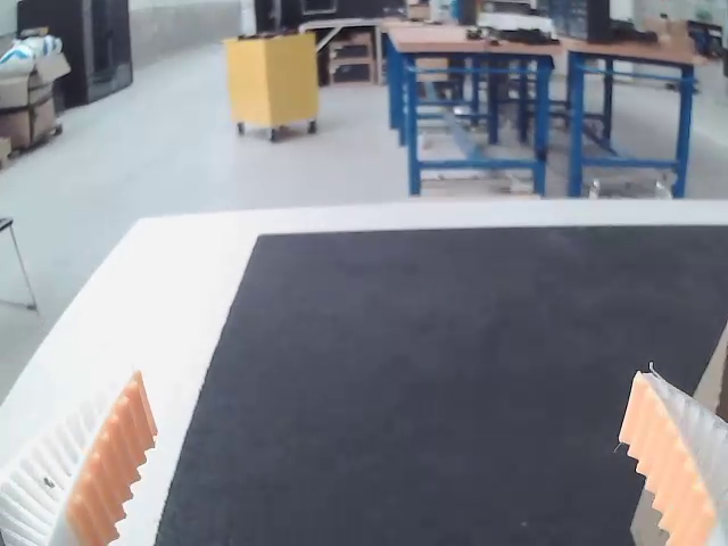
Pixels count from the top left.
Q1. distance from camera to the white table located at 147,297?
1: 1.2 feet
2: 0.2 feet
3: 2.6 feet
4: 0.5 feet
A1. 3

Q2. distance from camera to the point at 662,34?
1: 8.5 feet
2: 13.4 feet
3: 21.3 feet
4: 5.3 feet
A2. 1

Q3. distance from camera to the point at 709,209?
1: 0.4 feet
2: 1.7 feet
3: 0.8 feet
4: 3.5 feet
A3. 4

